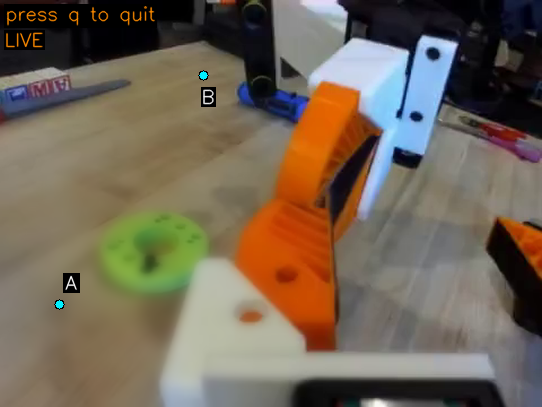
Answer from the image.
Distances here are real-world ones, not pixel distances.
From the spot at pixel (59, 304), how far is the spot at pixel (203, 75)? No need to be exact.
They're about 21 in apart.
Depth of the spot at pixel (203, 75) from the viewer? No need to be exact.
The camera is 30 in from the spot at pixel (203, 75).
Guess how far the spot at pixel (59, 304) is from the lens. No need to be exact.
About 13 in.
